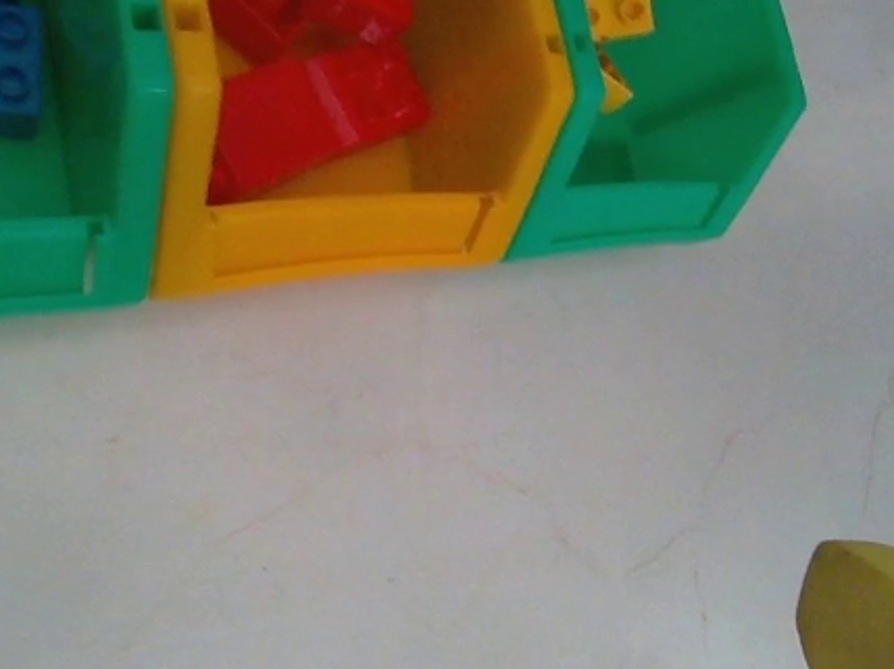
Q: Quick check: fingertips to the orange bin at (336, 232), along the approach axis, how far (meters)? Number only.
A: 0.149
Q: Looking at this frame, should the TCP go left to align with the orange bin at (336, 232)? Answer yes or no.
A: Yes.
